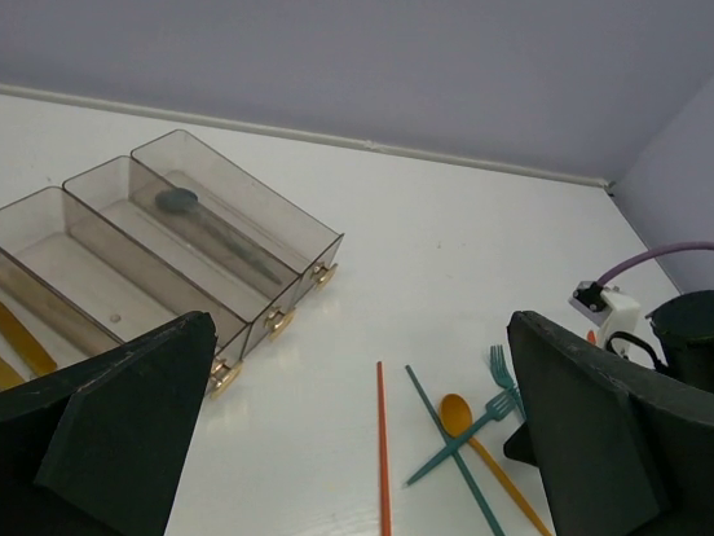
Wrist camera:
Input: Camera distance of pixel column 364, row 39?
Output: It's roughly 26.7 inches from the lens.
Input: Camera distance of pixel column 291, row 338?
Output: It's roughly 20.3 inches from the lens.
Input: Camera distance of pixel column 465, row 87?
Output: It's roughly 30.3 inches from the lens.
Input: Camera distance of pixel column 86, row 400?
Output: It's roughly 3.5 inches from the lens.
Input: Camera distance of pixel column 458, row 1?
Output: It's roughly 26.1 inches from the lens.
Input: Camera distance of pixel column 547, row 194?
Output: It's roughly 34.8 inches from the lens.
